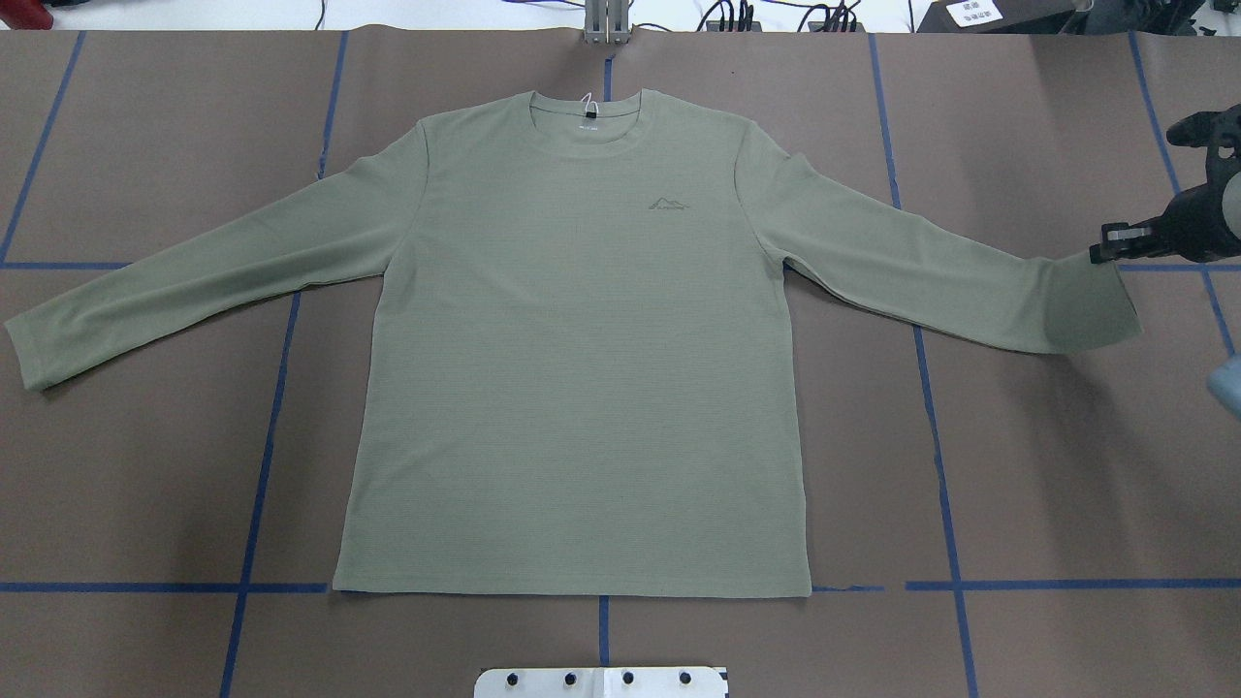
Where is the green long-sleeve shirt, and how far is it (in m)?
(578, 375), 0.845 m
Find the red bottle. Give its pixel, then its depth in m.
(18, 15), 1.118 m
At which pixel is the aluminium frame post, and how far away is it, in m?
(606, 22), 0.991 m
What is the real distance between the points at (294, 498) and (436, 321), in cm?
26.6
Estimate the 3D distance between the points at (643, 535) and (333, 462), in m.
0.375
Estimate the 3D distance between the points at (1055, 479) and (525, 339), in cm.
66.1
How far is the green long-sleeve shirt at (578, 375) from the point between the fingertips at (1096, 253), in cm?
62.5
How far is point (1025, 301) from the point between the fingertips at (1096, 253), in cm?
10.9
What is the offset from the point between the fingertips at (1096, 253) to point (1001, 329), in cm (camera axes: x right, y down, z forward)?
-6.9, 8.6, 7.5
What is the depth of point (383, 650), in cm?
73.3
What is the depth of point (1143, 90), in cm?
101.9
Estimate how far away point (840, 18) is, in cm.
113.1
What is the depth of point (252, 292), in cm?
87.3
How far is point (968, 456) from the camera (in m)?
0.814
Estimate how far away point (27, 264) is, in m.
0.887
